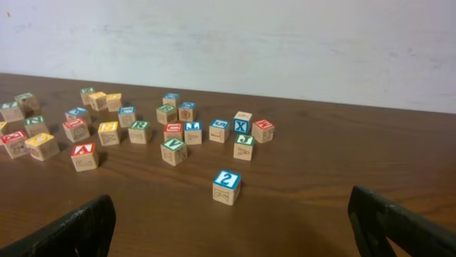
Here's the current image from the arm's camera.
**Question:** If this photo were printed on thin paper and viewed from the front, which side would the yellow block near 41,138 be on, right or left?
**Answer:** left

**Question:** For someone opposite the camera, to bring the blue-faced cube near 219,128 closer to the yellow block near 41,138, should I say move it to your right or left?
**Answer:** right

